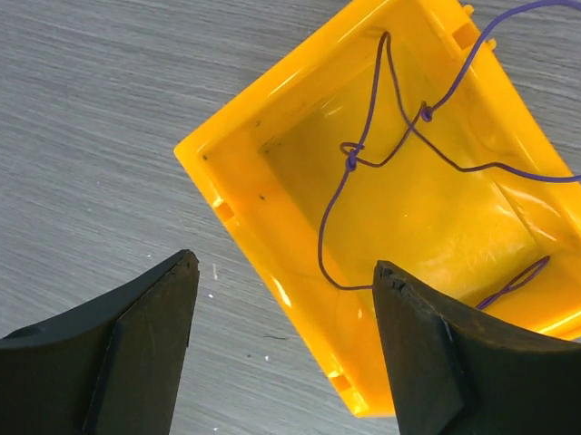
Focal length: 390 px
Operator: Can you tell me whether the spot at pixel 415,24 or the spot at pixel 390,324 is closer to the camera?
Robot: The spot at pixel 390,324.
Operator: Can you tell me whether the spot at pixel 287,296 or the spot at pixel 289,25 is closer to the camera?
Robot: The spot at pixel 287,296.
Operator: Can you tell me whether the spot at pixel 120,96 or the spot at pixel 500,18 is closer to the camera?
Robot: The spot at pixel 500,18.
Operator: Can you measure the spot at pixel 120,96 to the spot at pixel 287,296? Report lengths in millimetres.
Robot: 177 mm.
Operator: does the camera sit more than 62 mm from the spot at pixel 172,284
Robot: Yes.
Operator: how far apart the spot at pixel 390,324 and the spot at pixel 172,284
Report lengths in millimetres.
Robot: 69 mm.
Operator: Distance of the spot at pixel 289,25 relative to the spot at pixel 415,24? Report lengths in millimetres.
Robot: 90 mm.
